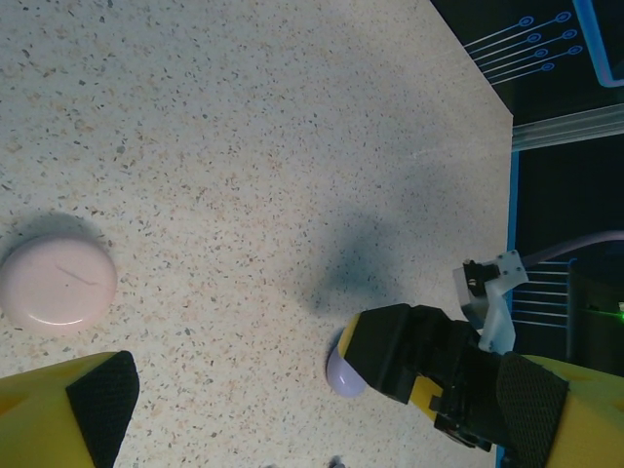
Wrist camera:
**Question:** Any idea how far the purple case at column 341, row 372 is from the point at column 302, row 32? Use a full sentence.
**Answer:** The vector from the purple case at column 341, row 372 to the point at column 302, row 32 has a length of 30.0 centimetres.

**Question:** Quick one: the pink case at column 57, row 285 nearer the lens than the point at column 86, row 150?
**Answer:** Yep

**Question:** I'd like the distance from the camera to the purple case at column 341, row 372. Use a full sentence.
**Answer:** In this image, the depth of the purple case at column 341, row 372 is roughly 33.6 centimetres.

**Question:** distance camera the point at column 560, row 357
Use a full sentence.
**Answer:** The depth of the point at column 560, row 357 is 63.7 centimetres.

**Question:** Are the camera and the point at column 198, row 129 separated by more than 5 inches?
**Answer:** Yep

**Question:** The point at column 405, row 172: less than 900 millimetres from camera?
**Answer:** Yep

